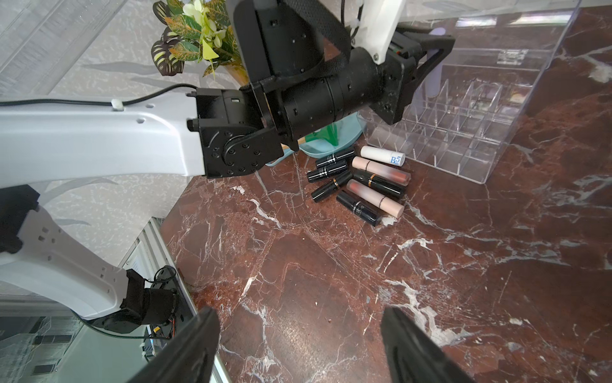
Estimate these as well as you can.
To center on the loose lipsticks seen at column 362, row 178, the arm must translate right.
To center on the marble seen at column 331, row 281, the arm must translate right.
Looking down the gripper's axis, the fingertips are behind the loose lipsticks seen at column 362, row 178 by 25.8cm.
